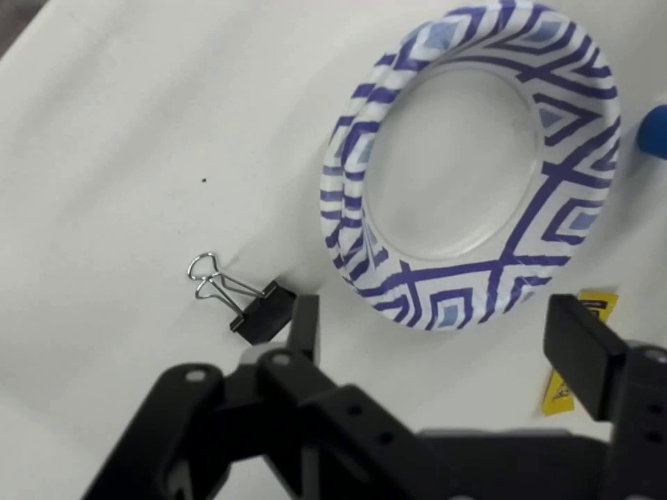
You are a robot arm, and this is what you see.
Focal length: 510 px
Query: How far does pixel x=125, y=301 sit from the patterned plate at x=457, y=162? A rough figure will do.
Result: Approximately 18 cm.
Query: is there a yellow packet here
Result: Yes.
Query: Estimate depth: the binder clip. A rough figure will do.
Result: Approximately 26 cm.
